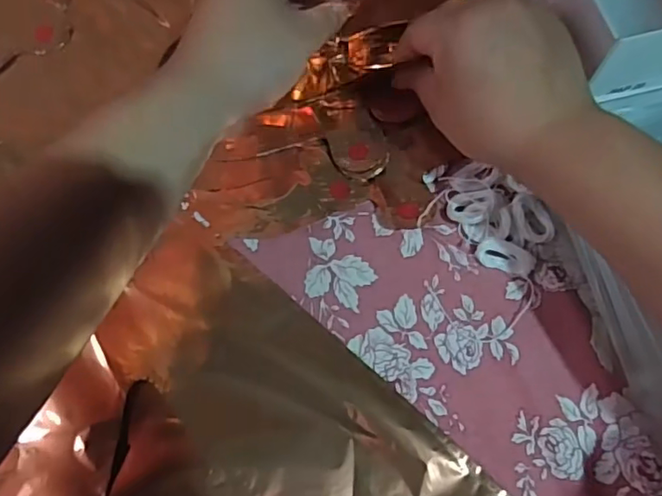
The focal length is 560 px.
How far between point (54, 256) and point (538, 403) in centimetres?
29.4

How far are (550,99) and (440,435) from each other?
21.4 centimetres

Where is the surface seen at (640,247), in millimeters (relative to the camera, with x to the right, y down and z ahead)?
(162, 0, 292)

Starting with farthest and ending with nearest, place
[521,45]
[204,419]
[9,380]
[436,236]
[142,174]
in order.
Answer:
[436,236] > [204,419] > [521,45] > [142,174] > [9,380]

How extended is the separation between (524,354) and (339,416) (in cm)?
12.8

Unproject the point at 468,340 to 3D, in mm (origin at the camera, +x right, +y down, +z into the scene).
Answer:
(93, 62, 376)

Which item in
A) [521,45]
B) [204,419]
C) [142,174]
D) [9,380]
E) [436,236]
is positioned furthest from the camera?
[436,236]

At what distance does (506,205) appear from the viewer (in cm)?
39.0

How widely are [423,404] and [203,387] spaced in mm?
143

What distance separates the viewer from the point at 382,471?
348mm

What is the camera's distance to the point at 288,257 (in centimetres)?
39.6

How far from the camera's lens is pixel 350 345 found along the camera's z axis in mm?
375

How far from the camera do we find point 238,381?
0.365 m

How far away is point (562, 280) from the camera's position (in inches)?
15.09

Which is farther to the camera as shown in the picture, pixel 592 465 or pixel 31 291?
pixel 592 465

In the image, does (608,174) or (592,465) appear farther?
(592,465)

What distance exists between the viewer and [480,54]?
12.55 inches

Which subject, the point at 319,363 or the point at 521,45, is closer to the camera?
the point at 521,45

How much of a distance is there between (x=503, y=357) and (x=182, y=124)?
248 mm

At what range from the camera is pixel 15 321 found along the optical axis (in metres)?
0.246

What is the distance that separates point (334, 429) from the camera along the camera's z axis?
0.356 metres

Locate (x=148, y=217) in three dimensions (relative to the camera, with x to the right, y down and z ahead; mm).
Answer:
(-97, -16, 296)

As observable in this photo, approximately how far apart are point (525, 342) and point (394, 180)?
0.144 metres
